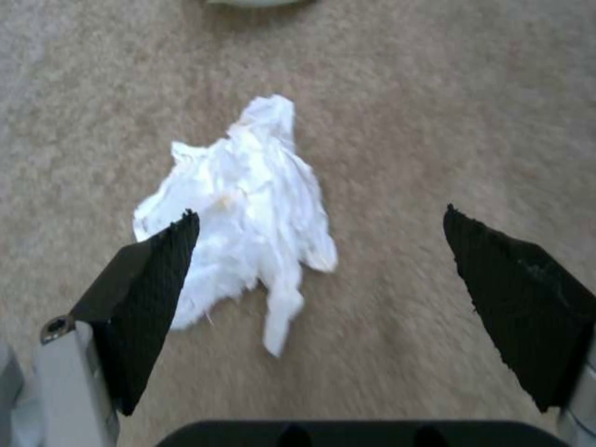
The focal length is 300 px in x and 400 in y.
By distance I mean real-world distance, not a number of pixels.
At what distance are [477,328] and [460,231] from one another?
86 millimetres

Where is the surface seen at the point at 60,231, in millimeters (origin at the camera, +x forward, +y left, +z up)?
(173, 136, -3)

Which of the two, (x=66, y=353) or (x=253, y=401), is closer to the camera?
(x=66, y=353)

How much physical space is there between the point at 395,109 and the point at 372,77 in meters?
0.029

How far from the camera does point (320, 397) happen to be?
15.4 centimetres

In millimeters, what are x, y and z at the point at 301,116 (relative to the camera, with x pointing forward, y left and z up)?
(221, -2, 59)

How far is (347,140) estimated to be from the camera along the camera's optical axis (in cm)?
21.6

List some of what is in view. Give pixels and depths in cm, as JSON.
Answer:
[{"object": "tissue", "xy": [243, 212], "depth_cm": 16.5}]

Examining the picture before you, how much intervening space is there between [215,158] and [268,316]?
0.261 ft

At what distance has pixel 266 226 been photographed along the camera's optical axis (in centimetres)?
16.4

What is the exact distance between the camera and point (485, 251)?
0.327 feet

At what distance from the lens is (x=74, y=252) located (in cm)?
16.9

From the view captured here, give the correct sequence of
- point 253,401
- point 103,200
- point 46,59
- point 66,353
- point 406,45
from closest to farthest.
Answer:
1. point 66,353
2. point 253,401
3. point 103,200
4. point 46,59
5. point 406,45

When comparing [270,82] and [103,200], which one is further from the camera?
[270,82]

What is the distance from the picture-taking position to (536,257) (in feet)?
0.287

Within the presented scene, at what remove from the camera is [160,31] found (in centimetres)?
23.8

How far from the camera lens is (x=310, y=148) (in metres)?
0.210

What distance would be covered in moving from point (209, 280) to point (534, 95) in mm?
280
